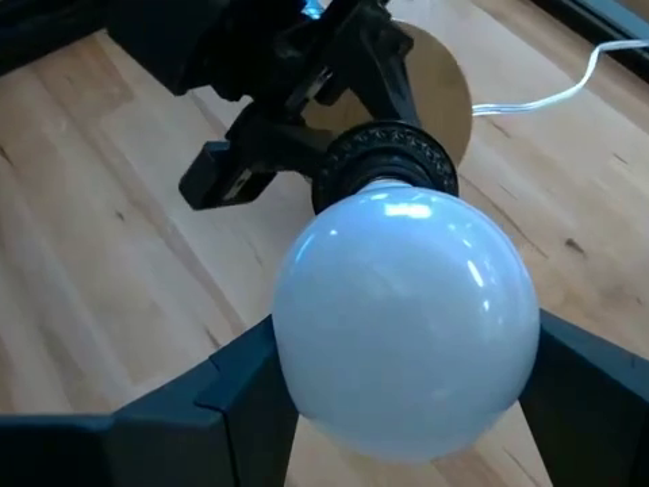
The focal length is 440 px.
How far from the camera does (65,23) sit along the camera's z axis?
0.47 m

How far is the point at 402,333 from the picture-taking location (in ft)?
0.25

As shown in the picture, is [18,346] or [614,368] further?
[18,346]

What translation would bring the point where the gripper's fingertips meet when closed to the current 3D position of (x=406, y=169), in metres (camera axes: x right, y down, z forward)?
(0.007, -0.044, 0.040)

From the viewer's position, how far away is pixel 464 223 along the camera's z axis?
81 mm

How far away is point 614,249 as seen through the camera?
33.8cm

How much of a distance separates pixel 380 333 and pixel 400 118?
0.14m

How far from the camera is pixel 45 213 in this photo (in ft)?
1.29

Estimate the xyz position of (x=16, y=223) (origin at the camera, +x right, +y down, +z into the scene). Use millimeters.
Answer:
(-257, -16, 392)

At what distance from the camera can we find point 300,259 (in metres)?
0.08

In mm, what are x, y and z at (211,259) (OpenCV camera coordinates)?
(-90, 13, 364)

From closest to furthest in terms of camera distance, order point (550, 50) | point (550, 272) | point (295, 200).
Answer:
point (550, 272) < point (295, 200) < point (550, 50)

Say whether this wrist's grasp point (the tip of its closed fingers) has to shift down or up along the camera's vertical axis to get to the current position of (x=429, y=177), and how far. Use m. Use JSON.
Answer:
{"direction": "up", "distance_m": 0.042}

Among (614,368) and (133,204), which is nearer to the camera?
(614,368)

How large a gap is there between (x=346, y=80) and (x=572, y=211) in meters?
0.26

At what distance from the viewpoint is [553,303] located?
324 millimetres

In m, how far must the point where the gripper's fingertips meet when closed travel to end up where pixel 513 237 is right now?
0.28

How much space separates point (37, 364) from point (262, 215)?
19.7cm

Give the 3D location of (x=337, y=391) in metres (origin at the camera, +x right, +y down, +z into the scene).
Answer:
(0.002, 0.026, 0.078)

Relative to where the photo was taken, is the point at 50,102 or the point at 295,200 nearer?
the point at 295,200

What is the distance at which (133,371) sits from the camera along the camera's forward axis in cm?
33.0

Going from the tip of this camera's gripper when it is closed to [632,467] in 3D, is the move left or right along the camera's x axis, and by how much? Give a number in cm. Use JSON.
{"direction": "right", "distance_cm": 2.2}

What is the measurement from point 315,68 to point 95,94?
339mm

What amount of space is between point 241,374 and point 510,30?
1.645 feet

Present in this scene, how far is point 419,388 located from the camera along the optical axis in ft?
0.24

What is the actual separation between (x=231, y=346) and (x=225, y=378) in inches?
0.48

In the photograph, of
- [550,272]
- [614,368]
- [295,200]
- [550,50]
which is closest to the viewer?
[614,368]
